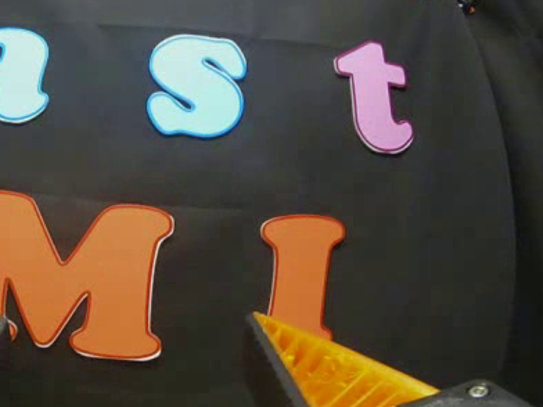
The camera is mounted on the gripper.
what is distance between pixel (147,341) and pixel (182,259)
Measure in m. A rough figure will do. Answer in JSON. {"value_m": 0.17}
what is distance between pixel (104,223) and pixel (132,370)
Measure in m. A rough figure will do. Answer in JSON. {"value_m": 0.29}
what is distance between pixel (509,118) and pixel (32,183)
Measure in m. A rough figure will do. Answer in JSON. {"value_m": 1.06}
